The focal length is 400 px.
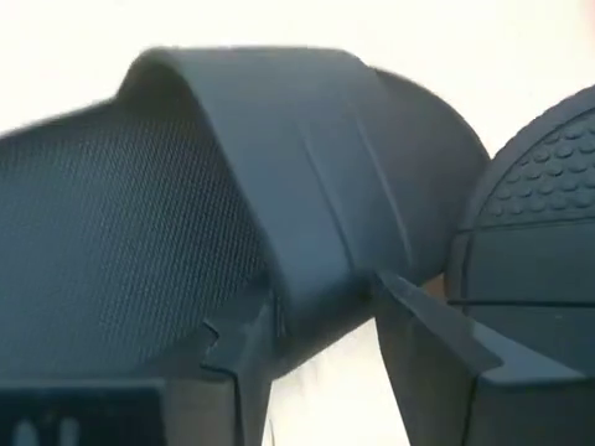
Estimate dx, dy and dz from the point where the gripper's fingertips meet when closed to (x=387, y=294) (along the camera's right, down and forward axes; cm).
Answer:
(1.0, -0.2, -1.7)

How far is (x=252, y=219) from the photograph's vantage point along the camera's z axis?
94mm

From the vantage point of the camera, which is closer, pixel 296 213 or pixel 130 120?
pixel 296 213

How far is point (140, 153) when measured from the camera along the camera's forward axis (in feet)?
0.399

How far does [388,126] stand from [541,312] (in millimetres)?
79

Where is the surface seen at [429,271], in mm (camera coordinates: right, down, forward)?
(46, 17, 138)

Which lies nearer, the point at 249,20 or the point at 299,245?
the point at 299,245

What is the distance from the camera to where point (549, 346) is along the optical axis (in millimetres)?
129

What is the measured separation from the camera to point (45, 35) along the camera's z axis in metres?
0.164

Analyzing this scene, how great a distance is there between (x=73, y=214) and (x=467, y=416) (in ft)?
0.382

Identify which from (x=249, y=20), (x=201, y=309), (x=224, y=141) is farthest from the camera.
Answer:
(x=249, y=20)

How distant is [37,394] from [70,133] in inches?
4.45

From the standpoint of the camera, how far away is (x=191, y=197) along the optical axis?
119mm

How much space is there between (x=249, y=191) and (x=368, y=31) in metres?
0.161

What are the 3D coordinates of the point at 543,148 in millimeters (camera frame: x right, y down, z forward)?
(83, -25, 134)

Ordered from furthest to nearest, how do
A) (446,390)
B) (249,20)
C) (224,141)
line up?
(249,20) > (224,141) > (446,390)

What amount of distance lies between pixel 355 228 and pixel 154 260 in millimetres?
60

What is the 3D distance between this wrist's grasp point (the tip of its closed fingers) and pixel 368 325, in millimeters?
86

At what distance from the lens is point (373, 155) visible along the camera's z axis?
4.74 inches

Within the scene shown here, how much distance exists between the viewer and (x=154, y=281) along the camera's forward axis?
11.9 cm

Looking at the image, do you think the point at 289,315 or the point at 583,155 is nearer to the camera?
the point at 289,315

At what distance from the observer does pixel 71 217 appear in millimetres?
121

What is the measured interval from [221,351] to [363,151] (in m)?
0.077

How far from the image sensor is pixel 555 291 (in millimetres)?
128

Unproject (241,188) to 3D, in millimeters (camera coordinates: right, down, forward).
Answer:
(-13, -8, 94)

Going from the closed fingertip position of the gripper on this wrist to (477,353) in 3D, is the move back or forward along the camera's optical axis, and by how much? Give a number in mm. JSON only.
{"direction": "back", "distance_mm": 46}

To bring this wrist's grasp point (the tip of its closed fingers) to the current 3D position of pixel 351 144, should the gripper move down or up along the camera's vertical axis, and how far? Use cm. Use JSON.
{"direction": "up", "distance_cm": 4.1}
